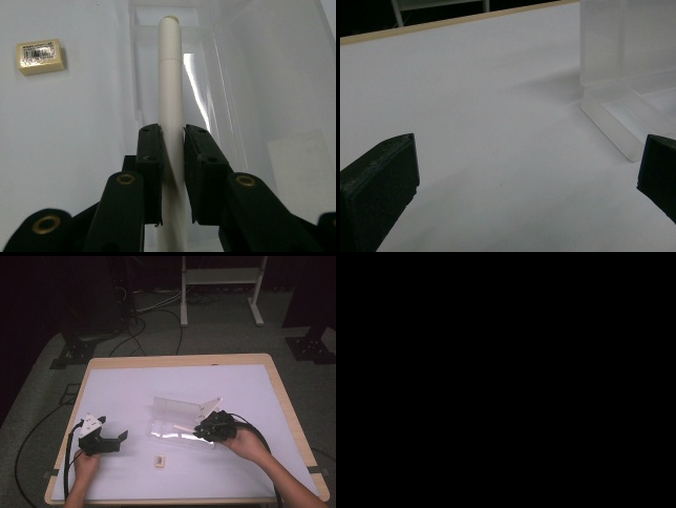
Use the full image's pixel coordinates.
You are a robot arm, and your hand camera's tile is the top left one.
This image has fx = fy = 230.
**Is the small cream block at (40,54)'s width bigger than 1 cm?
Options: Yes | No**
Yes

**Which is at less depth: the small cream block at (40,54) or the slim cream-white tube at (168,79)?
Options: the slim cream-white tube | the small cream block**
the slim cream-white tube

